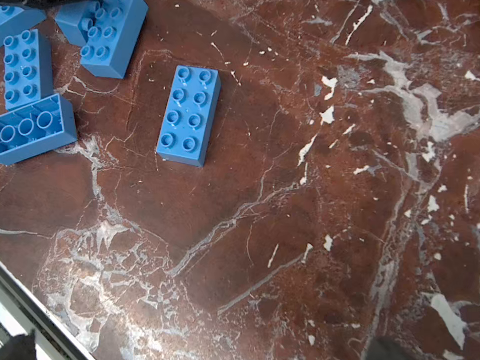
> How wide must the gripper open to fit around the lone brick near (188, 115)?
3 cm
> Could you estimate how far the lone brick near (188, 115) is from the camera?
24 cm
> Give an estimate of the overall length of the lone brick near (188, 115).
6 cm
